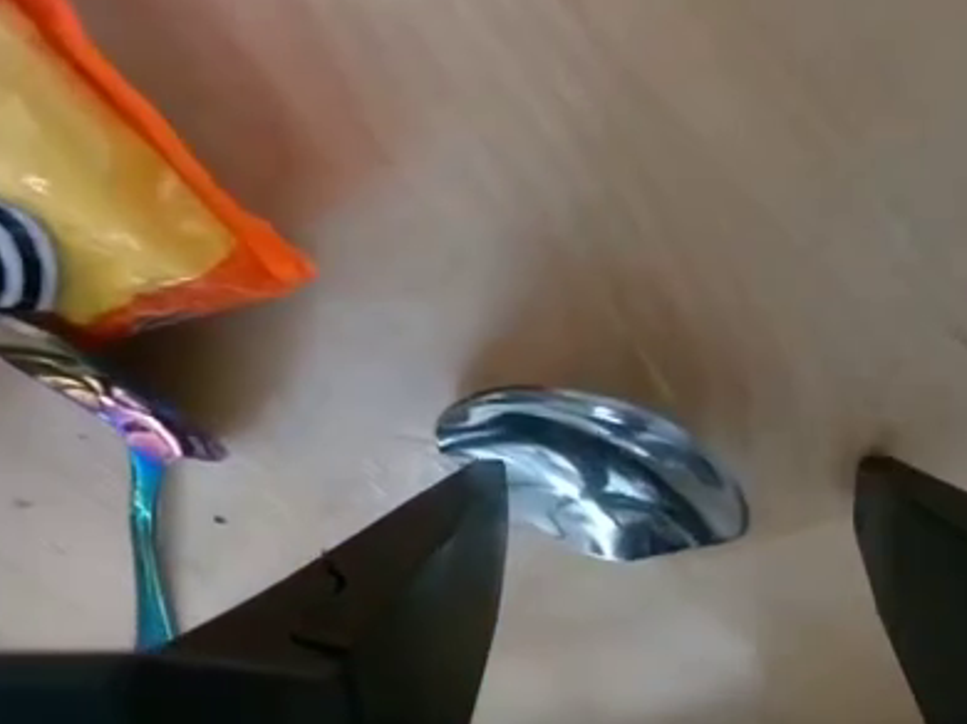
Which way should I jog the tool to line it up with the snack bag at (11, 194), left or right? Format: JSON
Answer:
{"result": "left"}
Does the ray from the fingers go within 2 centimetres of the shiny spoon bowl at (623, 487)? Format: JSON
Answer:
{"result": true}
